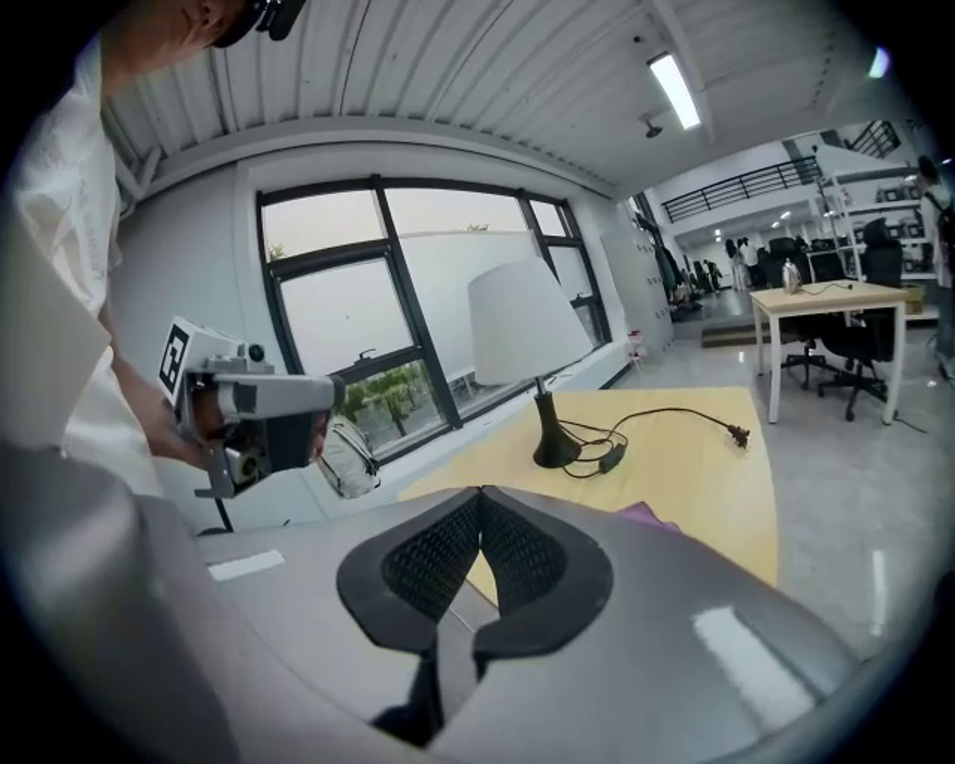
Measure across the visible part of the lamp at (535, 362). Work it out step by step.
Physical span ≈ 15.9 cm
Edge pixels: (495, 384), (587, 335)
Apparent span = √((587 − 495)² + (384 − 335)²) = 104 px
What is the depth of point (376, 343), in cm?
147.8
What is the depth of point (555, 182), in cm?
219.0
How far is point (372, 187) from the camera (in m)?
1.389
